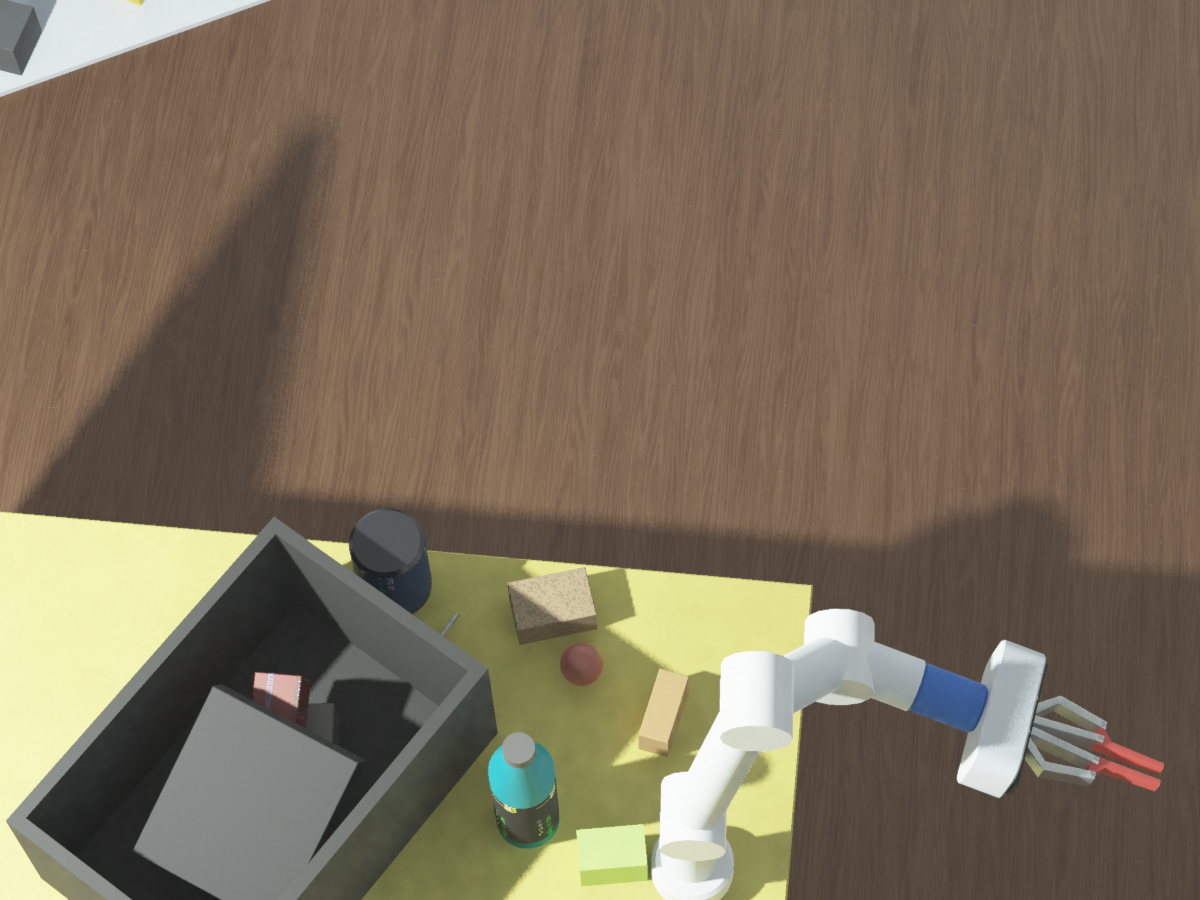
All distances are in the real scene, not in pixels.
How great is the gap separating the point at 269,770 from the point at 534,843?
0.271 meters

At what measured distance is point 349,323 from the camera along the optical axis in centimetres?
386.5

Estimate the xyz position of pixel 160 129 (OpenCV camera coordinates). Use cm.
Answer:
(-59.8, -43.6, 400.4)

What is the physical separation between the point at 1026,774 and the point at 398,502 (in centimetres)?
86.0

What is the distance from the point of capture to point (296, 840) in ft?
8.932

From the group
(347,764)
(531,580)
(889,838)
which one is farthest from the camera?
(889,838)

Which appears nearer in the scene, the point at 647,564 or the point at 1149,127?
the point at 647,564

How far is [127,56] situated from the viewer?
405.8 centimetres

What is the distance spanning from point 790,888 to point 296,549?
988 millimetres

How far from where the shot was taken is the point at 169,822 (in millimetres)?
2742

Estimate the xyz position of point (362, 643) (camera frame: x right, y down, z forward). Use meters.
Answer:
(-0.234, 0.191, 2.896)

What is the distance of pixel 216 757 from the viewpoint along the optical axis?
273.7cm

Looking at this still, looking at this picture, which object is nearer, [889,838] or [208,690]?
[208,690]

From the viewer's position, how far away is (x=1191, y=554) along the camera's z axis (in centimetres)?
369.4

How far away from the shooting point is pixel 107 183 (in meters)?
3.968

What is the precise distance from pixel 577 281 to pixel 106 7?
78.9 cm

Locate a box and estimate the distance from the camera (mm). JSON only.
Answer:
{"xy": [247, 800], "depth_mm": 2731}

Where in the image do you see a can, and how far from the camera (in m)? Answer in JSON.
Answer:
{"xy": [392, 557], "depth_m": 2.846}

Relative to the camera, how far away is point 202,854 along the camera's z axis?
273.7 centimetres
